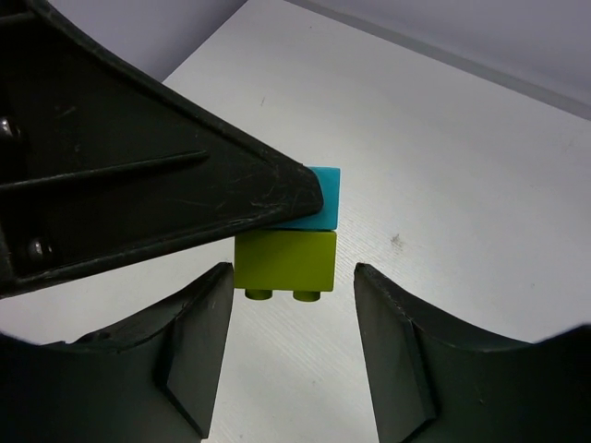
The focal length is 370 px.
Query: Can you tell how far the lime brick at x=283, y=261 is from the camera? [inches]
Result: 4.4
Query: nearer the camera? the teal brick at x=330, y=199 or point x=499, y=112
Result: teal brick at x=330, y=199
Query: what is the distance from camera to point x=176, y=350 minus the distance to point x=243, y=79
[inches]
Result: -19.4
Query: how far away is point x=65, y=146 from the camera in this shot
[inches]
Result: 3.5
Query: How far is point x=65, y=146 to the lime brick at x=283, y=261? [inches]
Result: 2.6
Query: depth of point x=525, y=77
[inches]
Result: 18.6
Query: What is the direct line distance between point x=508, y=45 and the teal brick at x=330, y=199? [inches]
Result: 19.4
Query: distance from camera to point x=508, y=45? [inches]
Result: 18.2
